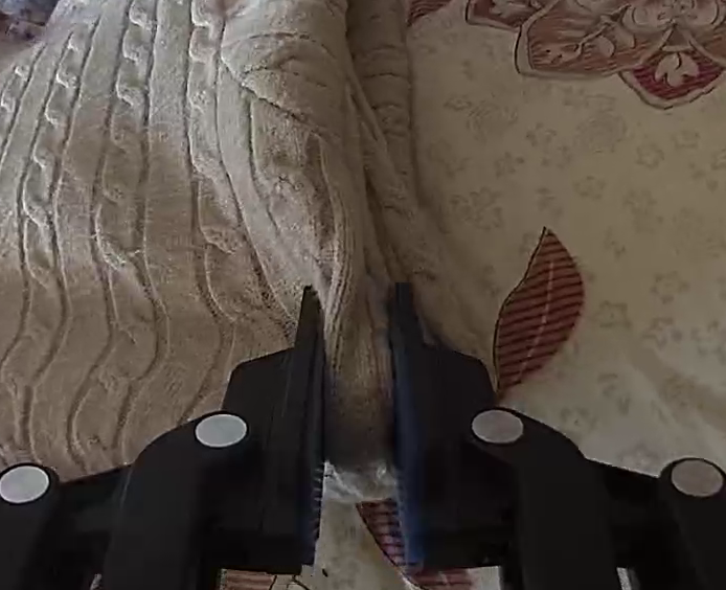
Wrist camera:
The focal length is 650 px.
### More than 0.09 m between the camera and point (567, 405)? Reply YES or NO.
YES

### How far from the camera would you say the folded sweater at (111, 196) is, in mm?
166

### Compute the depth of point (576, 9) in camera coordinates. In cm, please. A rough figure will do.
18

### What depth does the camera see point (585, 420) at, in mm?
130

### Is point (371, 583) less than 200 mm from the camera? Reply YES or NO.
YES

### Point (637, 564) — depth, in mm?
73

